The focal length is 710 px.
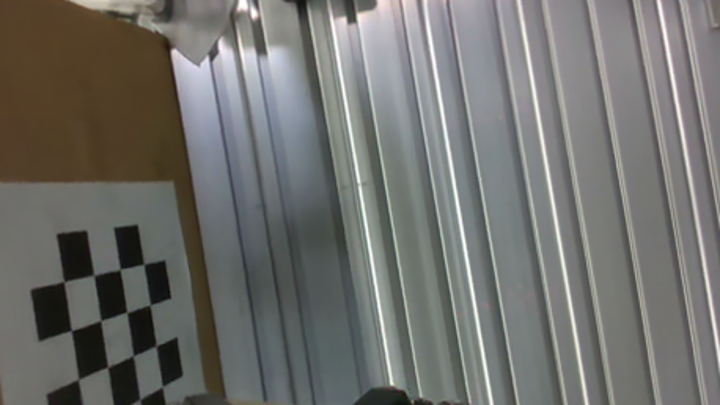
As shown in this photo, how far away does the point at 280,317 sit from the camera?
1.931ft

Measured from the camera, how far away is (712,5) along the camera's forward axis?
62.7cm

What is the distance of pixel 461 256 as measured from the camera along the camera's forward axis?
0.605 m

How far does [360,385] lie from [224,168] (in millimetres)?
214

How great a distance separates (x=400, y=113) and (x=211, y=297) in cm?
22.1

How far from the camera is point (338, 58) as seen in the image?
1.965 feet

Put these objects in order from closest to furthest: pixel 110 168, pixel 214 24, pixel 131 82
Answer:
pixel 110 168 < pixel 131 82 < pixel 214 24

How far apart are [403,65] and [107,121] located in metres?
0.251

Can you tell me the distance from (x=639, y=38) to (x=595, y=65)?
4.4 cm

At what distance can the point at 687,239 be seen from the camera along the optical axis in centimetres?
62.4

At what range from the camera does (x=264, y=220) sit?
589mm

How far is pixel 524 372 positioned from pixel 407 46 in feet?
0.956

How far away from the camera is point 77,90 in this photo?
0.454m

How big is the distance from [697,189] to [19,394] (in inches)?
21.40

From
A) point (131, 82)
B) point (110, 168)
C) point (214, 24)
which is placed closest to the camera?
point (110, 168)

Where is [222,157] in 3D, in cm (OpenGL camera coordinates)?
(-11.5, 3.8, -58.7)

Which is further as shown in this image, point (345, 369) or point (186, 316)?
point (345, 369)

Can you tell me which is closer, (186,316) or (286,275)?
(186,316)

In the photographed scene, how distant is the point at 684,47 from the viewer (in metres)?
0.628

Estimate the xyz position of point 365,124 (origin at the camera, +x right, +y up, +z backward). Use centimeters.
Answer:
(0.5, 6.6, -60.0)

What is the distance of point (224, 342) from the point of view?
583 mm

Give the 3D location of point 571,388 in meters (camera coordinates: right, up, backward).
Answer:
(0.176, -0.156, -0.611)

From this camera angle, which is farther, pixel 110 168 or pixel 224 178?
pixel 224 178
